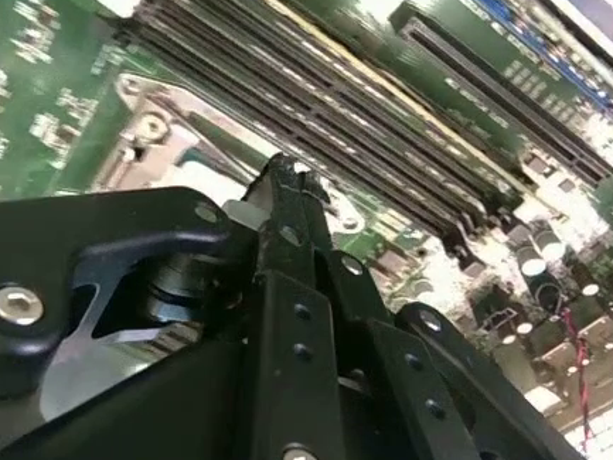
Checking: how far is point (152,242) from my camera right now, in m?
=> 0.095m.
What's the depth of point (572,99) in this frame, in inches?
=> 7.5in.
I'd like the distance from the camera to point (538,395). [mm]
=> 236mm.
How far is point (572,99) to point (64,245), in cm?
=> 16.9cm.
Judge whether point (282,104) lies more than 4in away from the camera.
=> Yes.
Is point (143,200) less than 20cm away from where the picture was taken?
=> Yes.
